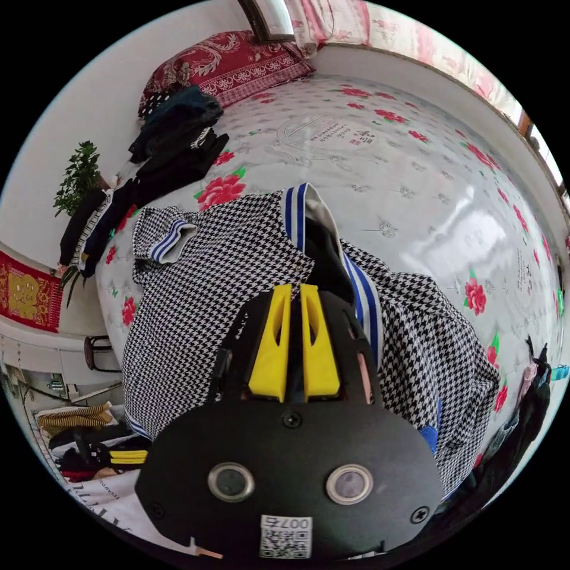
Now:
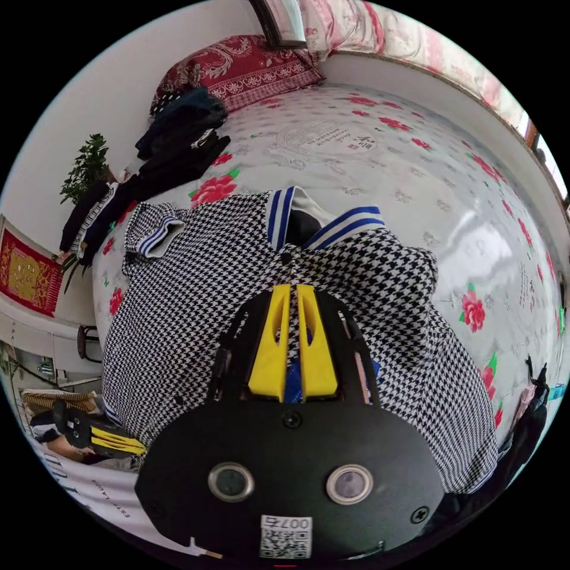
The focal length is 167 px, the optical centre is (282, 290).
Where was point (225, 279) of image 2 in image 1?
[249, 278]
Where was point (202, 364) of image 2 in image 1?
hidden
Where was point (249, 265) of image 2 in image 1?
[272, 264]
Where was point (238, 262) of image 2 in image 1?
[260, 262]
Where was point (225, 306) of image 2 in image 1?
hidden
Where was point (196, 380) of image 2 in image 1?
hidden
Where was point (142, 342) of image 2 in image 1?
[163, 349]
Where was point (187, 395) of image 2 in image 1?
hidden
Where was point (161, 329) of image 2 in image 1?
[184, 334]
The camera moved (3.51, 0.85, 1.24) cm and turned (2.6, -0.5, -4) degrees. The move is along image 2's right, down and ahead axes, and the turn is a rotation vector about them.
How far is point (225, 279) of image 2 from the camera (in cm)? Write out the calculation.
In image 1: (249, 278)
Lens distortion: small
With the camera's turn undone = (249, 278) rotated by (-2.6, 0.5, 4) degrees = (251, 283)
Shift in x = 251 - 225 = 26 px
Pixels from centre = 251 - 282 = -31 px
Depth = (focal length * move right - pixels from centre * move ahead) / shift = (167 * 3.51 - (-31) * 1.24) / 26 = (586.17 - (-38.44)) / 26 = 624.61 / 26 = 24.0 cm
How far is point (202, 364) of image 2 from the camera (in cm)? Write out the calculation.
In image 1: hidden, so can't triangulate
Depth by eye ~ 21.3 cm
